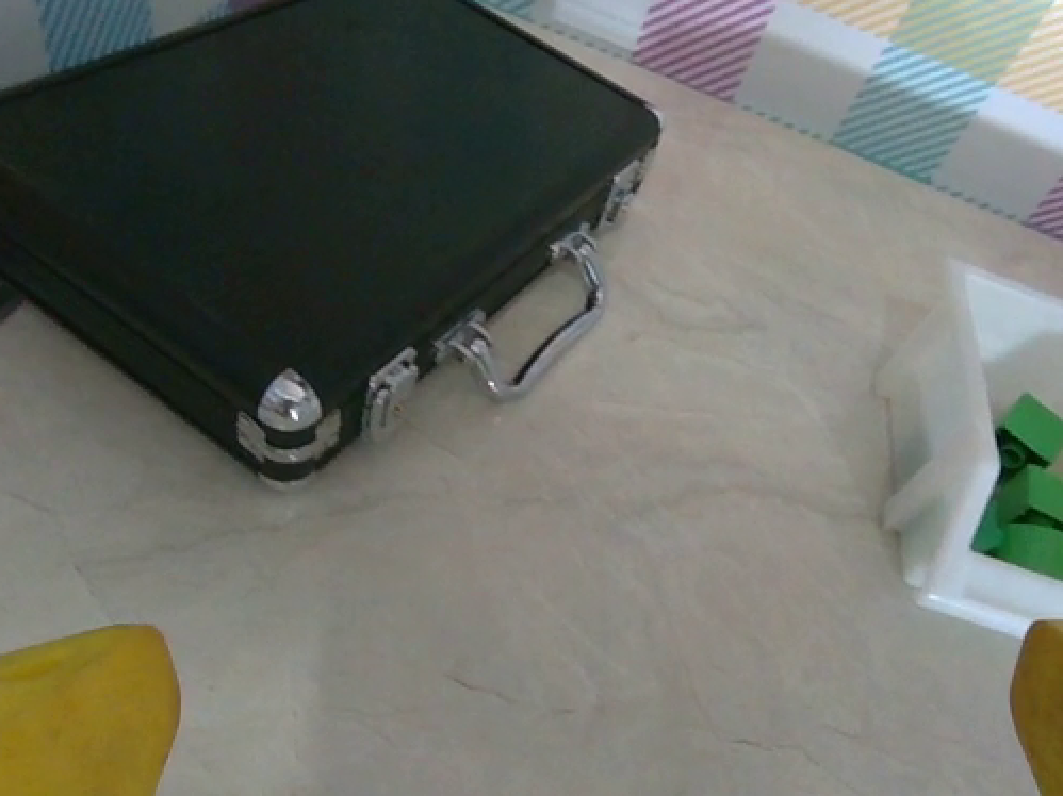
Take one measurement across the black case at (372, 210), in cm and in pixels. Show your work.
Physical span ≈ 31.1 cm
Endpoints: (57, 317), (657, 115)
Span in pixels = √((657 - 57)² + (317 - 115)²) = 633 px
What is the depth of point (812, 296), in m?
0.515
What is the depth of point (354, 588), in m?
0.315
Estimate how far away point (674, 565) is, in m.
0.362
